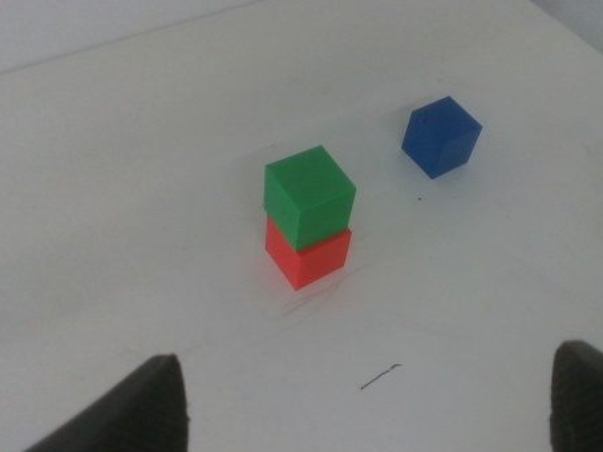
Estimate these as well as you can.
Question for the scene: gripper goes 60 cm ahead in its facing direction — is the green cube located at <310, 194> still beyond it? no
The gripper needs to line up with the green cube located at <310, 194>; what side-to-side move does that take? left by 3.5 cm
